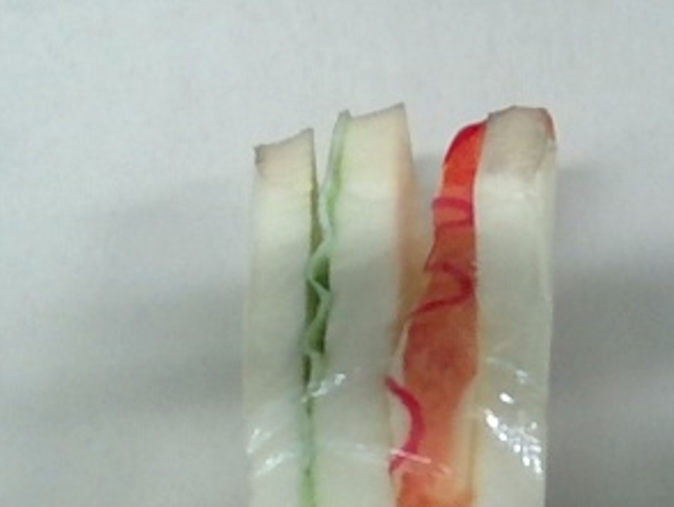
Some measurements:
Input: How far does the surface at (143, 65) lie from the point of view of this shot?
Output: 21.8 cm
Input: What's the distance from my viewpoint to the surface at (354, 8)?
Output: 21.6 cm
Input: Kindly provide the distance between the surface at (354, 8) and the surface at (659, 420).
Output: 13.0 cm
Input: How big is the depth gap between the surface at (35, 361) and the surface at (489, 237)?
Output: 9.8 cm
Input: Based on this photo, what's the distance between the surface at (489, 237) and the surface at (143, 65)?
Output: 12.1 cm
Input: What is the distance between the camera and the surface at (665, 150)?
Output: 21.8 cm
